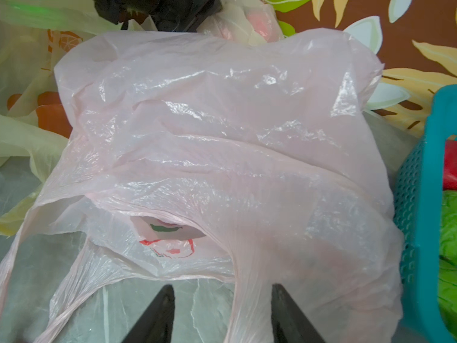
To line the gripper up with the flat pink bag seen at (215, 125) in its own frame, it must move 5.3 cm up.
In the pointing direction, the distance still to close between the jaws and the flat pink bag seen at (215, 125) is 9.8 cm.
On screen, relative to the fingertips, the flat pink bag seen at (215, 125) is higher.
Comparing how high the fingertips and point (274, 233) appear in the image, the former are lower.
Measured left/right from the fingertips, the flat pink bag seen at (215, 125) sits 0.6 cm left.
